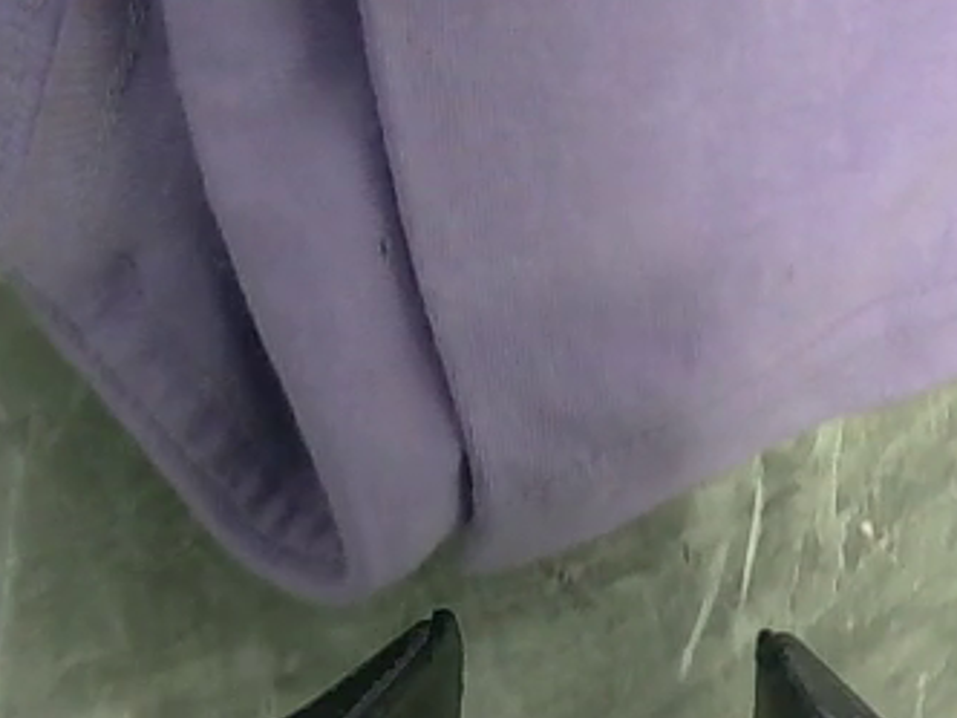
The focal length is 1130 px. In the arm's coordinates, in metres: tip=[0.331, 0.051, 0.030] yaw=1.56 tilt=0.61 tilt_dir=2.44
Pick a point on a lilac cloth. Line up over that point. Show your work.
Lilac cloth: at (477, 177)
Where the gripper would land: (550, 578)
Error right in the image ≈ -0.014 m
Error up in the image ≈ 0.062 m
Image right, in the arm's axes = (cos(yaw), sin(yaw)) = (cos(1.56), sin(1.56)) = (0.011, 1.000)
Image up, in the arm's axes = (-sin(yaw), cos(yaw)) = (-1.000, 0.011)
Move = error right × image right + error up × image up = -0.014 × (0.011, 1.000) + 0.062 × (-1.000, 0.011) = (-0.062, -0.013) m
New position = tip + move = (0.331, 0.051) + (-0.062, -0.013) = (0.269, 0.038) m
Distance to move = √((-0.062)² + (-0.013)²) = 0.063 m
Already lined up (within 0.02 m)? 0.063 ≥ 0.02, so no
